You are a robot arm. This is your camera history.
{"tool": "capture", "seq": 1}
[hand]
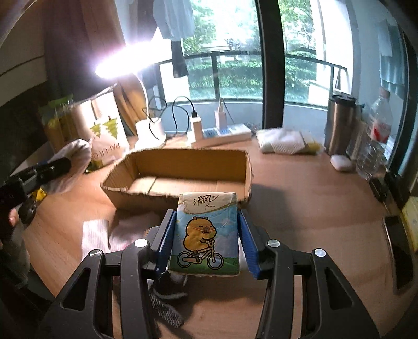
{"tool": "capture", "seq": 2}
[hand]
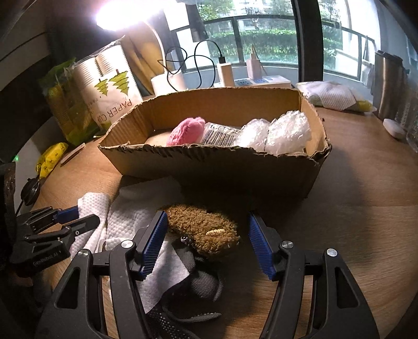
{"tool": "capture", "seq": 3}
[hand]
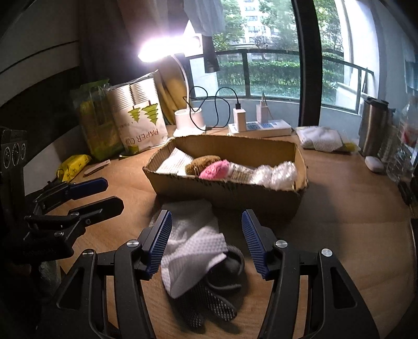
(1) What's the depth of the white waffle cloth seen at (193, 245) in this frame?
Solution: 16.5 centimetres
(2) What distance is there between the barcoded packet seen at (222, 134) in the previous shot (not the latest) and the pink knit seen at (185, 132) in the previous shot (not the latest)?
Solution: 4.3 centimetres
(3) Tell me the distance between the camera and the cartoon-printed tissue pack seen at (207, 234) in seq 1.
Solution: 10.2 centimetres
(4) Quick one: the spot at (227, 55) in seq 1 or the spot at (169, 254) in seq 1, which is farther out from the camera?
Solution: The spot at (227, 55) in seq 1
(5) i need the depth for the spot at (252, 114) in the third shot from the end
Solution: 60.5 centimetres
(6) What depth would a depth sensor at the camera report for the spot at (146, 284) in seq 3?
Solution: 16.4 centimetres
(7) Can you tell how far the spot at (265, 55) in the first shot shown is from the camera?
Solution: 40.2 centimetres
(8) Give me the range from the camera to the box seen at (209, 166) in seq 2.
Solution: 13.9 centimetres
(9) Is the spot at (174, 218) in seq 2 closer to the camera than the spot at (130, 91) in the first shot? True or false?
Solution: True
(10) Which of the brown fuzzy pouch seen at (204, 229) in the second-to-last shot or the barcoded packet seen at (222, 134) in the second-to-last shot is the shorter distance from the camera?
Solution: The brown fuzzy pouch
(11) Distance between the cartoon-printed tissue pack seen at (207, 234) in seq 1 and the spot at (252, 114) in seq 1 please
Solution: 60.0 centimetres
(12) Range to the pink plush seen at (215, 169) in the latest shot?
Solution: 25.3 centimetres
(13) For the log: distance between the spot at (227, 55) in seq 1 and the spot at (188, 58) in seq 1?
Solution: 15.1 centimetres
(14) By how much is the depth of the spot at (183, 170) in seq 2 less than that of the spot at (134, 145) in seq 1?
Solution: 37.2 centimetres
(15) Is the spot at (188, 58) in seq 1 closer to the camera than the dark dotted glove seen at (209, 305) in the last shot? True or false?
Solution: False
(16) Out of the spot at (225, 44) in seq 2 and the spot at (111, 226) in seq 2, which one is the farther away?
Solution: The spot at (225, 44) in seq 2
